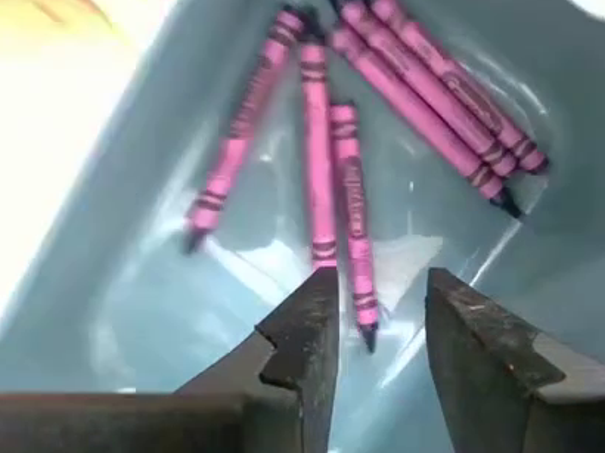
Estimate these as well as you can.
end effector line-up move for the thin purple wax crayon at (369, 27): left: 3 mm; up: 58 mm
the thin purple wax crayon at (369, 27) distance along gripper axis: 71 mm
